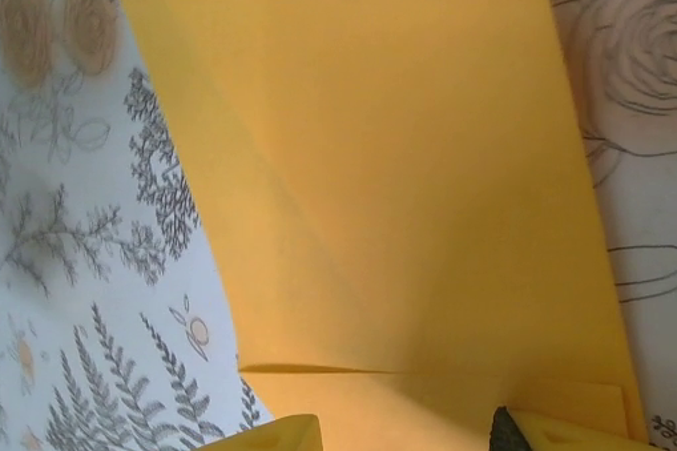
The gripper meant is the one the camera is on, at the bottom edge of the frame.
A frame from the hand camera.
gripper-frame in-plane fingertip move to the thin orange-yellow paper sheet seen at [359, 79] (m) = left 0.009, then up 0.058
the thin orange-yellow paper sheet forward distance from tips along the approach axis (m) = 0.026
